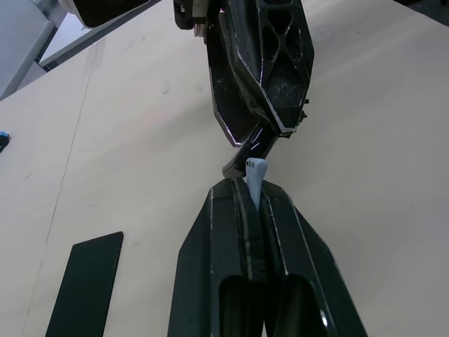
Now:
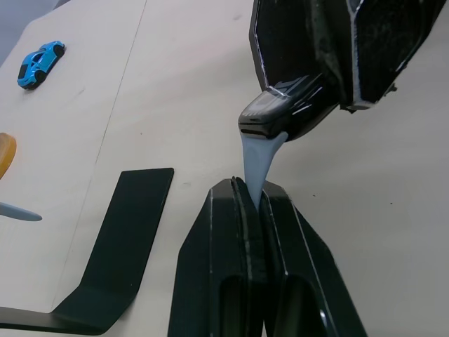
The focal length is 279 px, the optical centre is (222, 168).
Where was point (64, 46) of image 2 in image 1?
[8, 136]
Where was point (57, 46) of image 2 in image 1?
[2, 137]
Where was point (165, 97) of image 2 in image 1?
[110, 168]
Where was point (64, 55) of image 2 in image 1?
[8, 145]
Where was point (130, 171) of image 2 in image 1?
[81, 243]
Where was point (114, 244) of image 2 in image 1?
[69, 319]
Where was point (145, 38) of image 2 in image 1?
[88, 119]
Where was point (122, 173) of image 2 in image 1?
[73, 246]
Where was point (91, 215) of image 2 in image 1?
[44, 295]
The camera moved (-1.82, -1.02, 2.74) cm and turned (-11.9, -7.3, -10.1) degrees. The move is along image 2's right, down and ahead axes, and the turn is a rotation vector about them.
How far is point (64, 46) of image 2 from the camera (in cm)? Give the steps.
In image 1: (8, 136)
Lens distortion: small
With the camera's turn undone = (8, 136) rotated by (11.9, 7.3, 10.1) degrees = (63, 47)
Parallax in x = 63 - 64 = -1 px, too small to triangulate
Depth: about 47.6 cm
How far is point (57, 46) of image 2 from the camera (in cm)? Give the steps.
In image 1: (2, 137)
Lens distortion: small
With the camera's turn undone = (2, 137) rotated by (11.9, 7.3, 10.1) degrees = (57, 47)
Parallax in y = 47 - 46 = 1 px, too small to triangulate
Depth: about 45.5 cm
